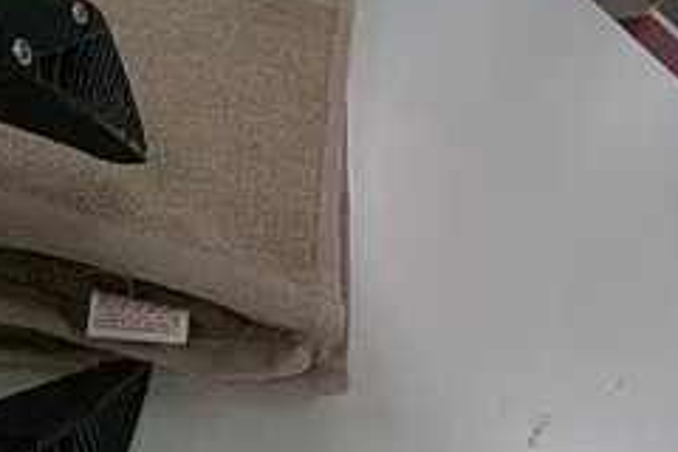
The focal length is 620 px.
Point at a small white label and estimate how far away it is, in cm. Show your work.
Location: (137, 320)
Opposite edges: (87, 314), (188, 325)
Apparent size = sqrt((188 - 87)**2 + (325 - 314)**2) = 102 px
Real size ~ 2.9 cm
Depth = focal length * real size / apparent size = 620 * 2.9 / 102 = 17.6 cm
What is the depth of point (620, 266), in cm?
30.7
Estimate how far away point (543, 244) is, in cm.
29.7
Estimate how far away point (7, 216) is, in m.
0.168
